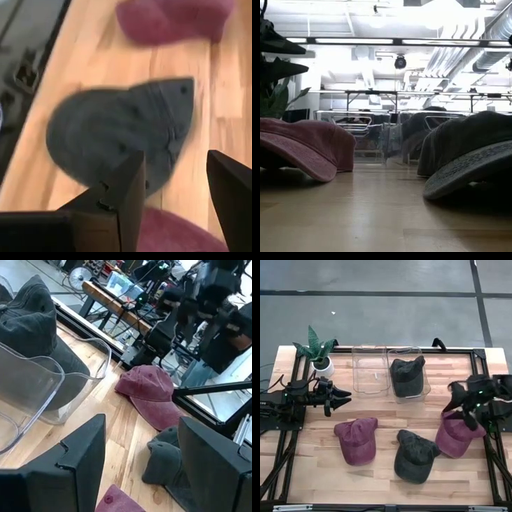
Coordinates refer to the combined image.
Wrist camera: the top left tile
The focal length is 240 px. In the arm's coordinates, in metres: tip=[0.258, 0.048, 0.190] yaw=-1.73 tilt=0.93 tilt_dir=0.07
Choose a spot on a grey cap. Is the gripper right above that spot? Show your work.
Grey cap: pixel (122, 129)
Going straight down, the gripper lands at: (215, 220)
Offset right in the image: about -0.104 m
Offset up in the image: about 0.109 m
Image right, in the arm's axes = (cos(yaw), sin(yaw)) = (cos(-1.73), sin(-1.73)) = (-0.159, -0.987)
Image up, in the arm's axes = (-sin(yaw), cos(yaw)) = (0.987, -0.159)
Move = offset right * image right + offset up * image up = -0.104 * (-0.159, -0.987) + 0.109 * (0.987, -0.159) = (0.124, 0.085) m
Goal = tip + move = (0.258, 0.048) + (0.124, 0.085) = (0.382, 0.133) m
Distance to move = sqrt(0.124^2 + 0.085^2) = 0.150 m
Lined up (within 0.02 m)? 0.150 >= 0.02, so no
